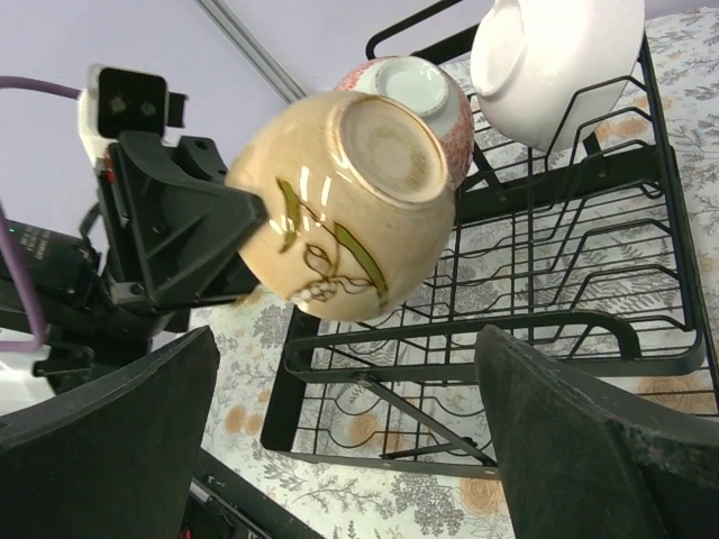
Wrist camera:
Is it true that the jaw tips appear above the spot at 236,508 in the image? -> yes
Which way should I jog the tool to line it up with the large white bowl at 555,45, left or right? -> right
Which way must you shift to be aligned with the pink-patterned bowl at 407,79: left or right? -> right
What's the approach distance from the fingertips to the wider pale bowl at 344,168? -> 0.078 m
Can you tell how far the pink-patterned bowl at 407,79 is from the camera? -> 0.311 m
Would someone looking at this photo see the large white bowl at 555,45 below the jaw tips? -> no
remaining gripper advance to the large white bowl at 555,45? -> 0.169 m
